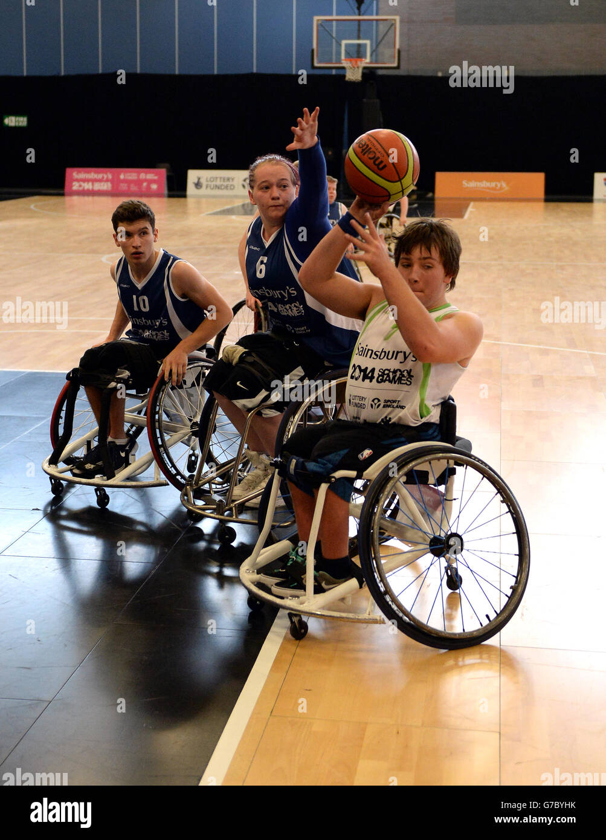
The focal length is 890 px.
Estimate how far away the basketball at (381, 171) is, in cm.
264.1
